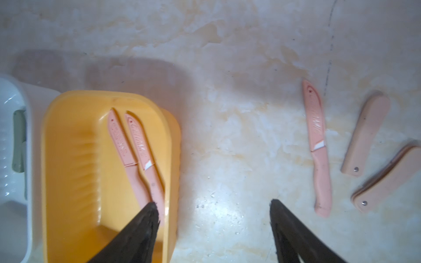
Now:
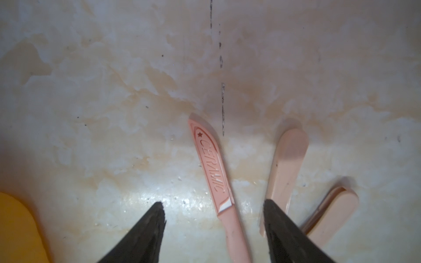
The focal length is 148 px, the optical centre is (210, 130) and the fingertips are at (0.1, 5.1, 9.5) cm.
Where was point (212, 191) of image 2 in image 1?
[311, 133]
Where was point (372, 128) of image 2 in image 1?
out of view
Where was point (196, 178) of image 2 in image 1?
[298, 123]
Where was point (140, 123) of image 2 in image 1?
[268, 79]
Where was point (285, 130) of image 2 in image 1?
[371, 97]
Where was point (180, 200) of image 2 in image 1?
[283, 138]
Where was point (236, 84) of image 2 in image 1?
[339, 62]
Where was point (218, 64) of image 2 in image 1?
[329, 48]
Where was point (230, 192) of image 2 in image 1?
[324, 136]
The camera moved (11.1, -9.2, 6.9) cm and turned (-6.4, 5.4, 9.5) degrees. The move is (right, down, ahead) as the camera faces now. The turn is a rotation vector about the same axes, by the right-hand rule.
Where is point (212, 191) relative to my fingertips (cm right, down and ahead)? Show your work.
Same point in image 1: (311, 133)
Lens distortion: small
Without the rotation = (311, 133) rotated by (6.4, -5.4, -9.5) degrees = (290, 102)
Disparity in y = 102 − 191 = -89 px
Pixels from centre = 102 − 130 = -28 px
Depth = (focal length × move down − pixels from centre × move ahead) / disparity = (148 × (-9.2) − (-28) × 6.9) / (-89) = (-1361.6 − (-193.2)) / (-89) = -1168.4 / (-89) = 13.1 cm
Right of the camera ≈ 0.2 cm
Down from the camera ≈ 5.1 cm
From the fingertips = (right, down, depth) − fingertips = (0.2, 5.1, 13.1) − (0.1, 5.1, 9.5) = (0.1, 0.0, 3.6) cm
Is that point where the fingertips would close? no
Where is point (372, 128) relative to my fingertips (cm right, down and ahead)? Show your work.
Same point in image 1: out of view, so can't triangulate
Estimated depth ≈ 13.0 cm
Right of the camera = (x − centre x) × depth / focal length = (372 − 210) × 13.0 / 148 = 14.2 cm
Down from the camera = (y − centre y) × depth / focal length = (128 − 130) × 13.0 / 148 = -0.2 cm
From the fingertips = (right, down, depth) − fingertips = (14.2, -0.2, 13.0) − (0.1, 5.1, 9.5) = (14.1, -5.3, 3.5) cm
Is that point where the fingertips would close? no
